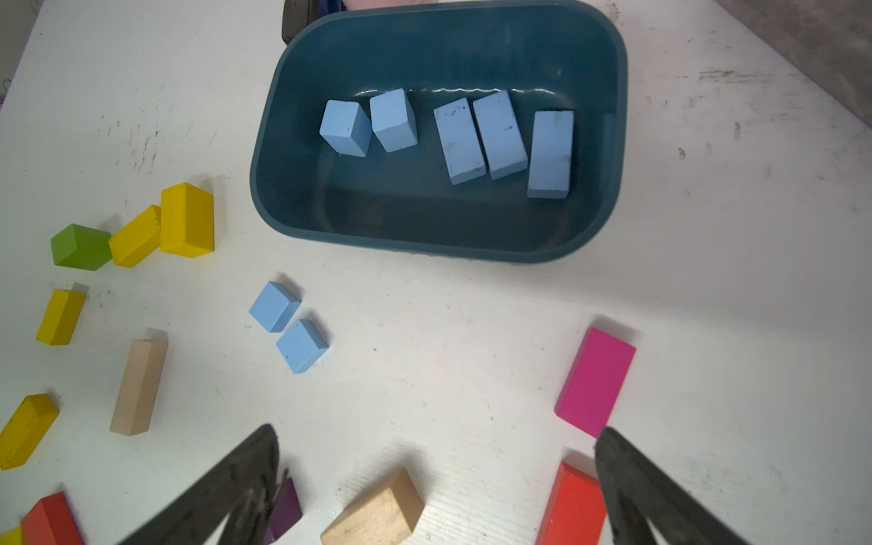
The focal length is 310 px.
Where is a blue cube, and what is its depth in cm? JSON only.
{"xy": [277, 303], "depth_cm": 25.5}
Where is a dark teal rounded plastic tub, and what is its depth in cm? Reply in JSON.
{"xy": [543, 50], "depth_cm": 22.4}
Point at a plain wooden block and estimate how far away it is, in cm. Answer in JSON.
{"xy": [137, 392], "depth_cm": 27.1}
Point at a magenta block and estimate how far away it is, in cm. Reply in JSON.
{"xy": [592, 388], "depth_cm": 19.9}
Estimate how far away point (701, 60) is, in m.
0.236
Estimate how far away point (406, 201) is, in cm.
26.2
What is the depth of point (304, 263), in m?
0.274
